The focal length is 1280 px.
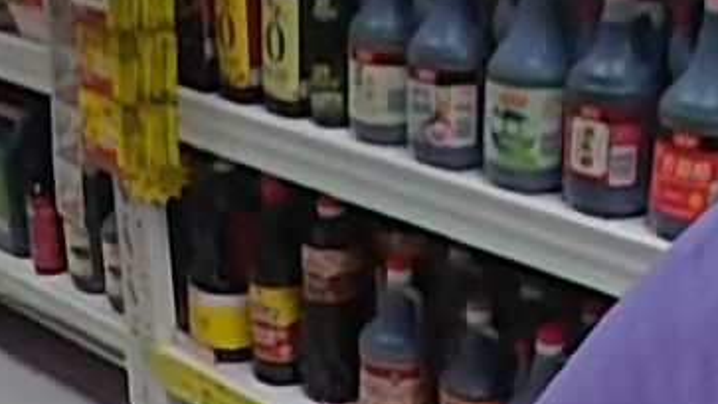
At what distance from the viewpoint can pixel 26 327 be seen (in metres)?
1.841

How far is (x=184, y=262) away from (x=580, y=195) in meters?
0.653

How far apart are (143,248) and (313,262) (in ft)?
0.857

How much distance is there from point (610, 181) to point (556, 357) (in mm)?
239

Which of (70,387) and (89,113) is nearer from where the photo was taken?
(89,113)

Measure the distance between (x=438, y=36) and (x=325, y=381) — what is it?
486 millimetres

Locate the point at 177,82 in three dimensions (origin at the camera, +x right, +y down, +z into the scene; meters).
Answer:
(-0.219, -0.144, 1.556)

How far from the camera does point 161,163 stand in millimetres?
1591

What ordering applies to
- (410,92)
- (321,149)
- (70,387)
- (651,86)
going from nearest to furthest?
(651,86), (410,92), (321,149), (70,387)

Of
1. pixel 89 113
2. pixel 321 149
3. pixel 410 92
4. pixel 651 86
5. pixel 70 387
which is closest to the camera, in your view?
pixel 651 86

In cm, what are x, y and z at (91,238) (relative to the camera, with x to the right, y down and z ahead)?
(-36.8, 5.1, 177.2)

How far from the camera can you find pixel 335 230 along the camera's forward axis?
1531 millimetres

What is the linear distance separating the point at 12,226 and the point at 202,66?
52.9cm

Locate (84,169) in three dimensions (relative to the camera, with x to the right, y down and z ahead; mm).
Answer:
(-350, -41, 1644)

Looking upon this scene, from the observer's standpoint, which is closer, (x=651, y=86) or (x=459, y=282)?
(x=651, y=86)

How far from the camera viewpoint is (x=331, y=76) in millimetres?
1405

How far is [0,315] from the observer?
1.886 metres

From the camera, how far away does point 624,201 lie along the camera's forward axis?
3.831ft

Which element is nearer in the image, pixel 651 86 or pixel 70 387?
pixel 651 86

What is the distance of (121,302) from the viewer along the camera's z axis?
5.634ft

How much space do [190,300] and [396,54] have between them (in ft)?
1.593

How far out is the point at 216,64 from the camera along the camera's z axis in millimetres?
1516

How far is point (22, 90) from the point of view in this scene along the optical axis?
79.93 inches
